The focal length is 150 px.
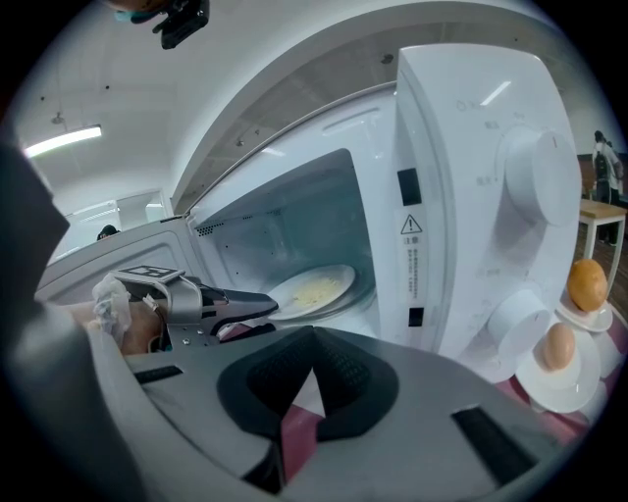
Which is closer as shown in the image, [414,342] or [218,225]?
[414,342]

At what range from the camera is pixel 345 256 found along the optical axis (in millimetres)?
389

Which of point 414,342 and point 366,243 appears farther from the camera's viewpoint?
point 366,243

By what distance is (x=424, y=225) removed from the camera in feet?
0.26

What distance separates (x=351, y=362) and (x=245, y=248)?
0.34 meters

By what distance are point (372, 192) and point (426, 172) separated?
0.04 m

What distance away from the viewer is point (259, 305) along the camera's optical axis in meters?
0.17

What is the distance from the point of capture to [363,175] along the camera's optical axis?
3.45 inches

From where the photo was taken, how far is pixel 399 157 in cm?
7.3

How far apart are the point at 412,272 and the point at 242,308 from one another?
169 mm

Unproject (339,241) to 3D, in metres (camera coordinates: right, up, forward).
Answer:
(0.068, 0.022, 0.386)

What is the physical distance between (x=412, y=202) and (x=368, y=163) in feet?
0.12

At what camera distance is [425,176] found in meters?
0.07

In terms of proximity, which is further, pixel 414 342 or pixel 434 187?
pixel 414 342

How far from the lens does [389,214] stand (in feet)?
0.29

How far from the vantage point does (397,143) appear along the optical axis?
0.07m

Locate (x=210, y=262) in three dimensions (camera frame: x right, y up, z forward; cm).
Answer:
(-19.4, -2.3, 24.5)
